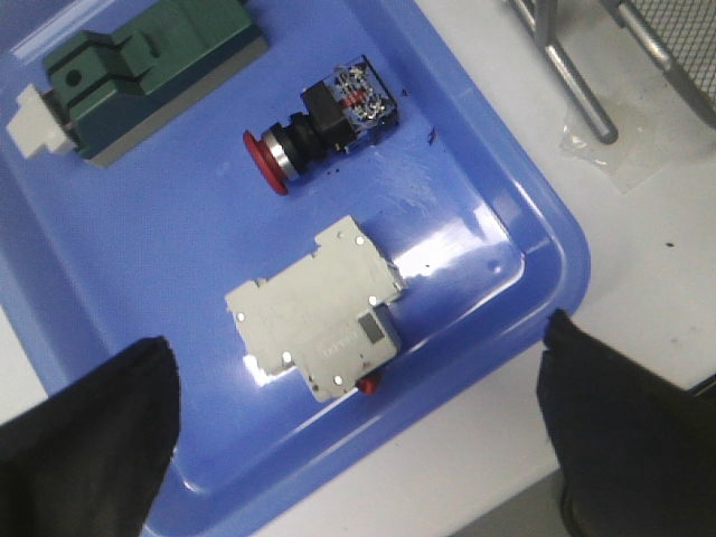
Of the two, pixel (578,385) and pixel (451,229), the farther is pixel (451,229).
distance from pixel (578,385) to the button near (318,123) is roughly 20 cm
In camera coordinates, pixel (370,408) has a depth of 26 cm.
The depth of the white terminal block near (318,324) is 25 cm.
Between pixel (336,347) and pixel (235,233), the one that comes first in depth is pixel (336,347).
Of pixel (119,472) and pixel (284,481), the camera is farther from pixel (284,481).
